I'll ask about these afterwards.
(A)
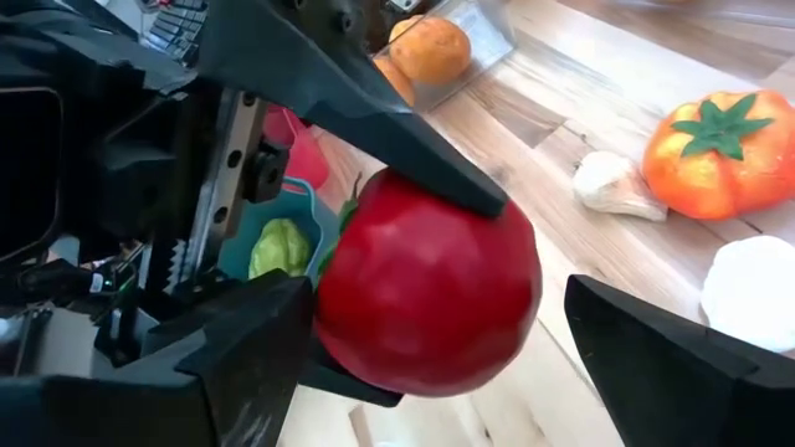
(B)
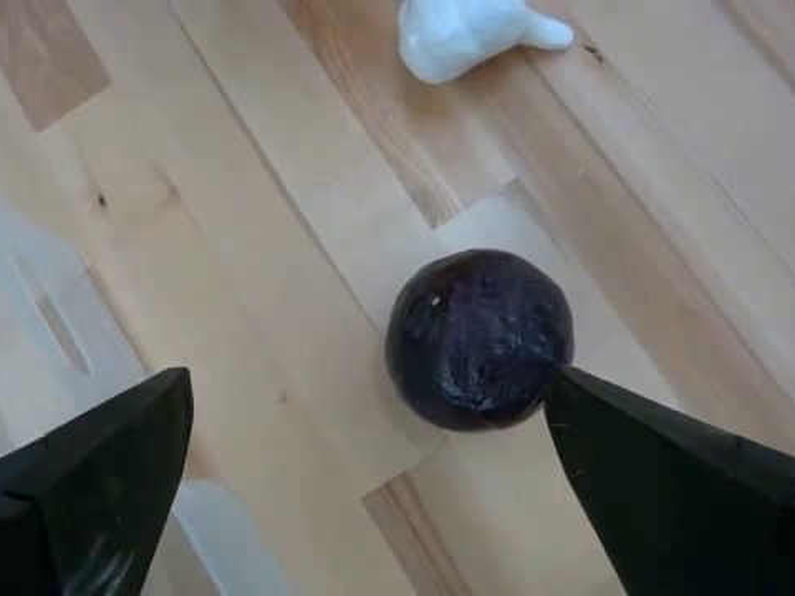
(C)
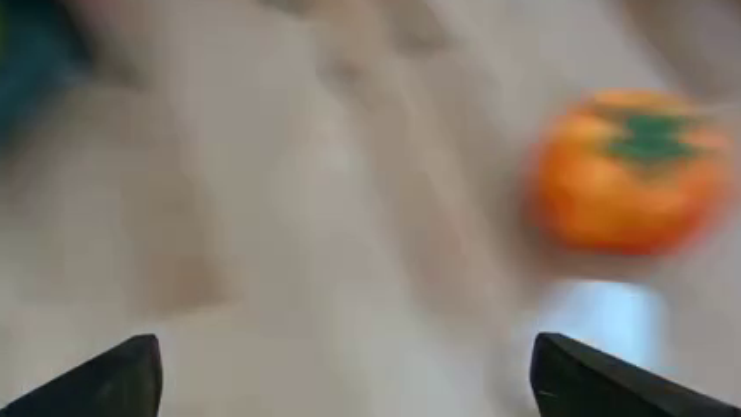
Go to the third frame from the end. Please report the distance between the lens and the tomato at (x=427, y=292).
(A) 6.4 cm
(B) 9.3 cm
B

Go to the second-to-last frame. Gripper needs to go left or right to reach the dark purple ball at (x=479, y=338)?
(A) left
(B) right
B

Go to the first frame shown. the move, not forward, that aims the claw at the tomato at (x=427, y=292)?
left by 0.5 cm, then up by 0.9 cm

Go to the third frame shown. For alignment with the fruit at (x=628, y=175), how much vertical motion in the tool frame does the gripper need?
up by 1.0 cm

